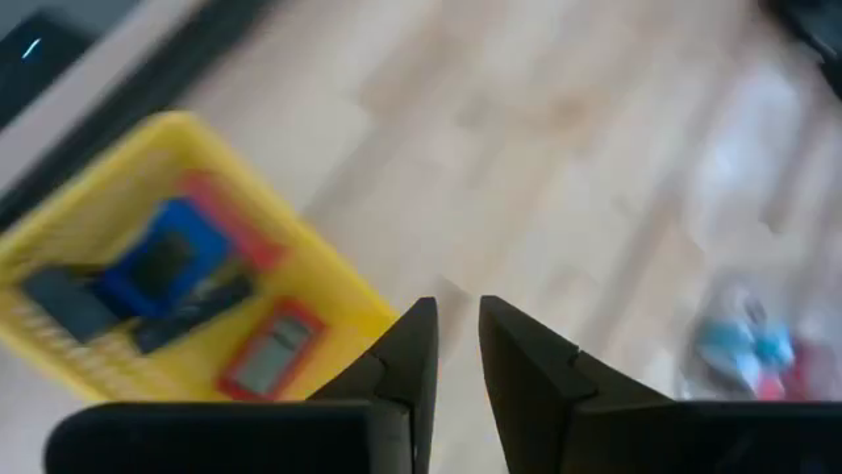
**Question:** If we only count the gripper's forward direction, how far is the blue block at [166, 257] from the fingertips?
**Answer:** Estimated 8.5 cm.

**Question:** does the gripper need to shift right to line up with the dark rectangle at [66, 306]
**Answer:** No

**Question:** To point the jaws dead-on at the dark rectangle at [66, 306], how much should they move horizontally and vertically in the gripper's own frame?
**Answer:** It's 15.1 cm left and 2.5 cm down.

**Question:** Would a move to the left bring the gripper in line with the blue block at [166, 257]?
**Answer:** Yes

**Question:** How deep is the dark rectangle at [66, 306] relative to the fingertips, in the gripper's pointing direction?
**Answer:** I'd say 4.9 cm.

